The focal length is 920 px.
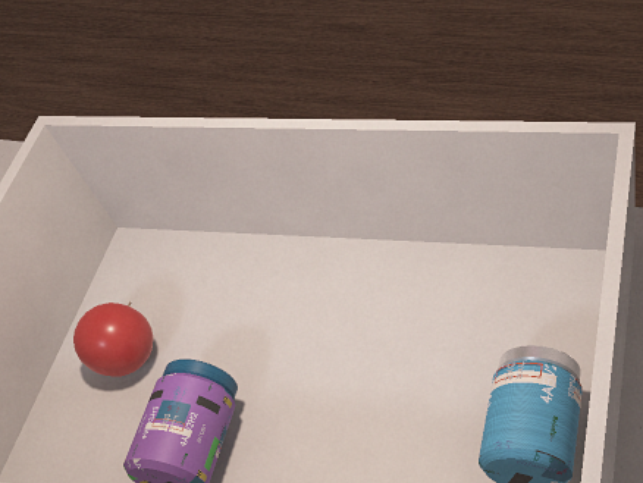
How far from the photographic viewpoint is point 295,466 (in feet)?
2.789

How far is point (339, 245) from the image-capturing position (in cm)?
100.1

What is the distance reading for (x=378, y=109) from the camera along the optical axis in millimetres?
2443

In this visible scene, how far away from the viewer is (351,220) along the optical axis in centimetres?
97.7

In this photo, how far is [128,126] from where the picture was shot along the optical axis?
0.949 m

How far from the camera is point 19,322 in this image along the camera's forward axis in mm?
956

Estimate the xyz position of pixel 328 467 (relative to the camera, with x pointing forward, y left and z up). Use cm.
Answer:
(84.0, -0.6, -20.8)

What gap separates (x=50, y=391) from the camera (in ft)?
3.226

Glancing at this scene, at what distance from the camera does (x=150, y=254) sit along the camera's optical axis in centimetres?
106.7

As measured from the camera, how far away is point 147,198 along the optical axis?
3.425ft
